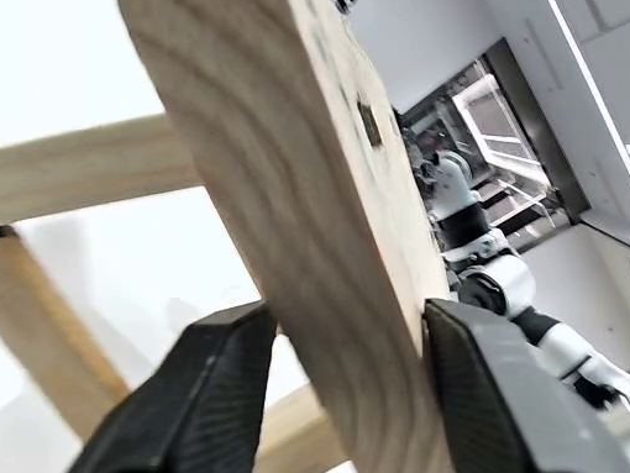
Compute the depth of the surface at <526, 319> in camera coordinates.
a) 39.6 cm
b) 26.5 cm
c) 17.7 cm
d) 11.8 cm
a
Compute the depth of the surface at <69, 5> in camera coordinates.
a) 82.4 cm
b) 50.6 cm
b
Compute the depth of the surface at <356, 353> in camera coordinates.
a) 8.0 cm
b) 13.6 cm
a
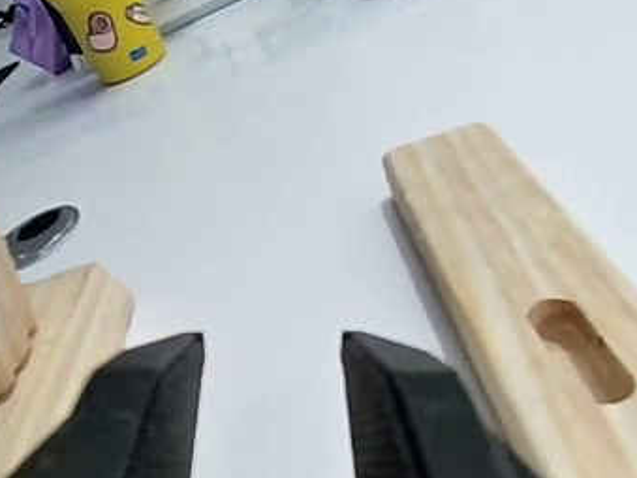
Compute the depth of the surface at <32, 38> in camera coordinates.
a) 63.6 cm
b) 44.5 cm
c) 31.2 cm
a
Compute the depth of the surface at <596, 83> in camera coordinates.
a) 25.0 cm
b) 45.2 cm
a
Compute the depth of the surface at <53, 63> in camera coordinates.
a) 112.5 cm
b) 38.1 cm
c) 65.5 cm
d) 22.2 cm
c
